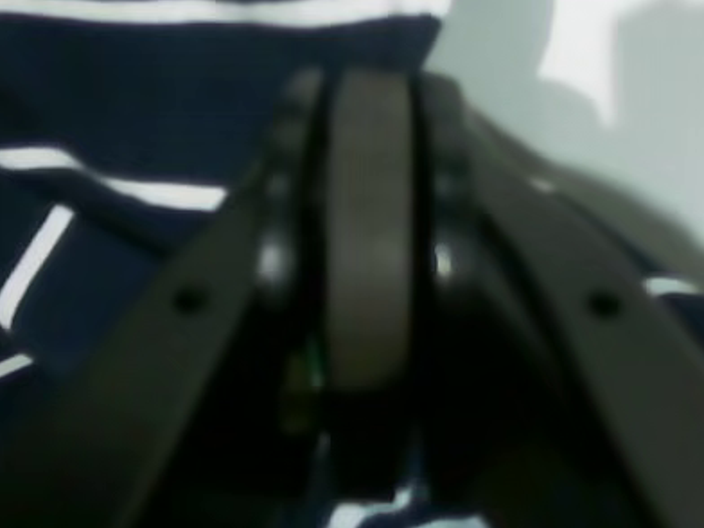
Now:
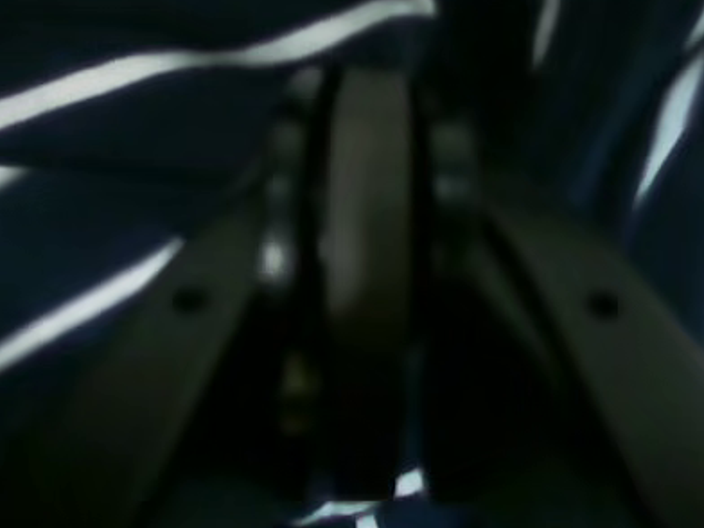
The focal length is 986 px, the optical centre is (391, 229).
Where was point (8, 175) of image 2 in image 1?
hidden
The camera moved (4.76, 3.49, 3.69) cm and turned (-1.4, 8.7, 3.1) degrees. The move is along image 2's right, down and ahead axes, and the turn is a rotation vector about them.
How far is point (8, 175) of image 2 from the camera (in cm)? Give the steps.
Match in image 1: hidden, so can't triangulate
Depth by eye ~ 16.6 cm
